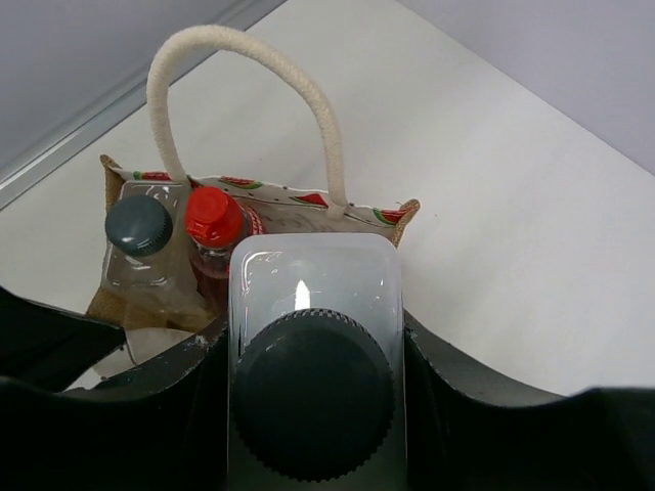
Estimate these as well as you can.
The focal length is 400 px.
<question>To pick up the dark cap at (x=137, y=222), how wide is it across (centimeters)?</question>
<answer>around 3.6 centimeters</answer>
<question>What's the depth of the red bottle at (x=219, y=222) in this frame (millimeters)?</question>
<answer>around 208 millimeters</answer>
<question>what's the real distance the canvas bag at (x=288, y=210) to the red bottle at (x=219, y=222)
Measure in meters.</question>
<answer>around 0.082 meters</answer>
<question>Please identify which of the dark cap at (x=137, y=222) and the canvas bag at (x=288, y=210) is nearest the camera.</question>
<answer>the dark cap</answer>
